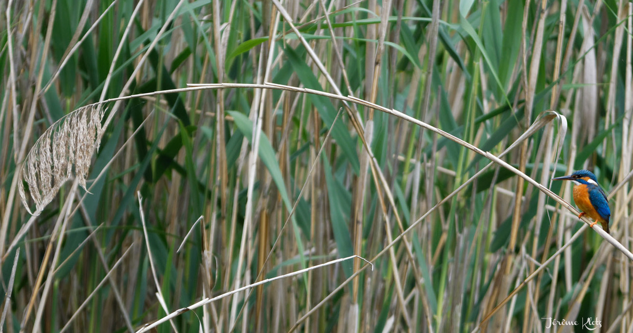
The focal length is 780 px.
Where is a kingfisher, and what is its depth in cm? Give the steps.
Location: (589, 197)
Opposite edges: (575, 172), (608, 232)
Apparent size = sqrt((608 - 575)^2 + (232 - 172)^2) = 68 px
Actual size ≈ 14.0 cm
Depth = focal length * actual size / apparent size = 780 * 14.0 / 68 = 160.6 cm
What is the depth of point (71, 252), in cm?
164.4
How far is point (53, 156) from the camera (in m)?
1.343
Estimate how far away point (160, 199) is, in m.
1.928
